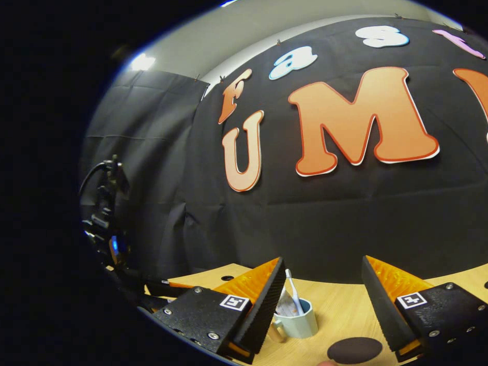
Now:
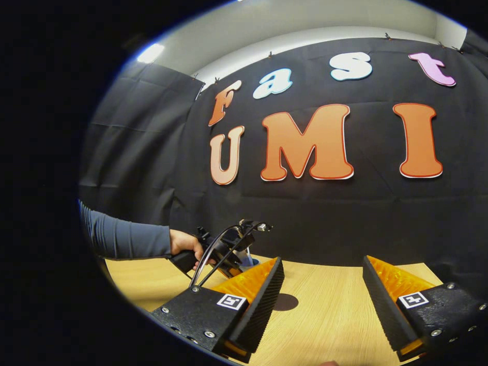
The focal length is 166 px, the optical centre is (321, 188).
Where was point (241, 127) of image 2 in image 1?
[259, 113]
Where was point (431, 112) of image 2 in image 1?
[487, 79]
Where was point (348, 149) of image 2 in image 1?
[424, 117]
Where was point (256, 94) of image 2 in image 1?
[273, 76]
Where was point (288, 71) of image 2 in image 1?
[307, 47]
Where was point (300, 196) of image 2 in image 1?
[361, 193]
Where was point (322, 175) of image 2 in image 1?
[395, 156]
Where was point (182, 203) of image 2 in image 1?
[196, 220]
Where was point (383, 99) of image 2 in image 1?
[437, 63]
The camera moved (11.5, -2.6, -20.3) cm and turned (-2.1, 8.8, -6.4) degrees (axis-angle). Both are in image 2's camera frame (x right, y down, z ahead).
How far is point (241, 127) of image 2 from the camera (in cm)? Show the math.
In image 1: (259, 113)
Lens distortion: too large to triangulate
Depth ≈ 66.3 cm
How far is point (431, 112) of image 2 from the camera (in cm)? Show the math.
In image 1: (487, 79)
Lens distortion: too large to triangulate
Depth ≈ 41.4 cm
